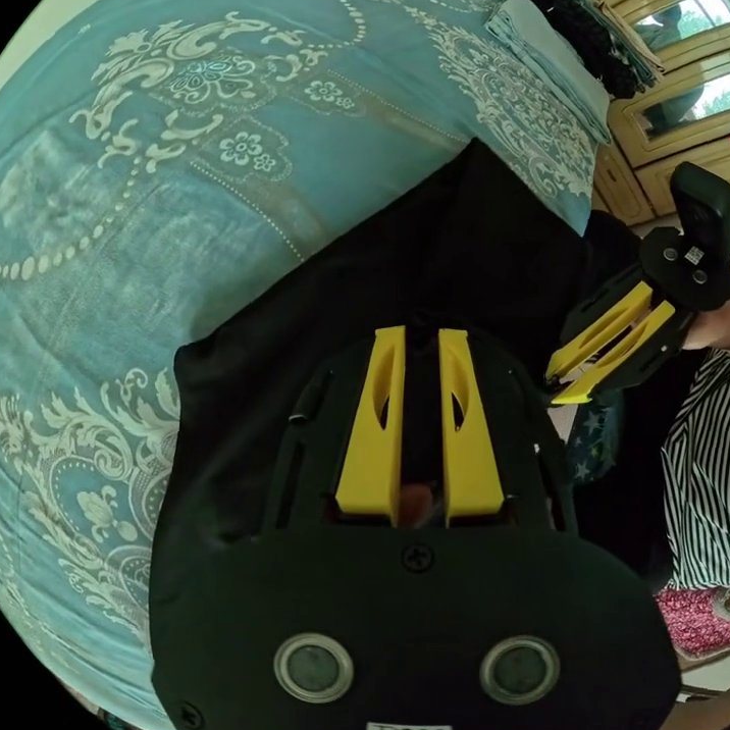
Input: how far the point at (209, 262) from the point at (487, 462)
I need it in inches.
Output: 9.1 in
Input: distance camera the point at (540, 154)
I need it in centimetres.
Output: 31.7 cm
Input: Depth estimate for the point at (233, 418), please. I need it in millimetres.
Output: 196 mm
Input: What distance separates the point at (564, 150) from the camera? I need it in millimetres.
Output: 340 mm
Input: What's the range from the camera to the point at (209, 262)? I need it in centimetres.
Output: 20.2 cm
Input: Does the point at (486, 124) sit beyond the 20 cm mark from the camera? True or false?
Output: True
